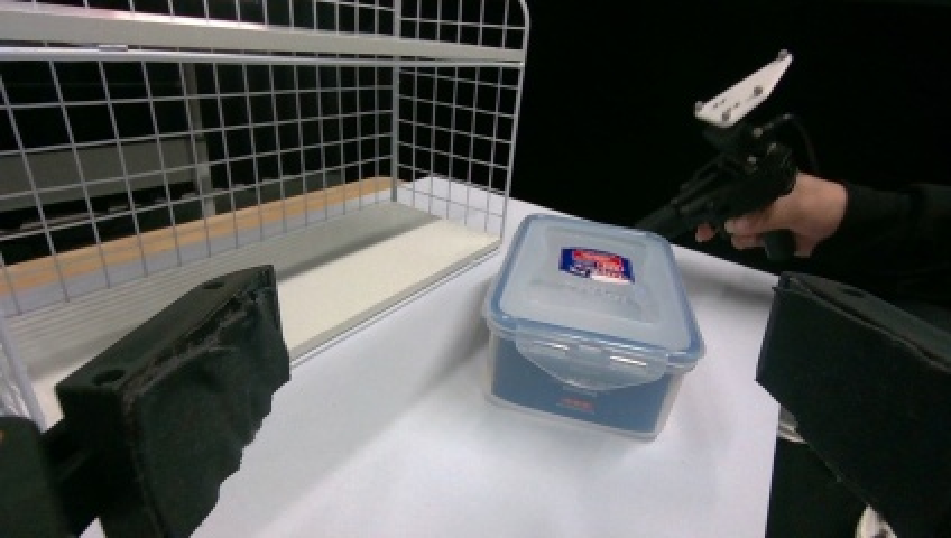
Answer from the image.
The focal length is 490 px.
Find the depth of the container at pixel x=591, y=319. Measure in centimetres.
28.7 cm

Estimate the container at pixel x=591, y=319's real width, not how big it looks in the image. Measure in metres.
0.125 m

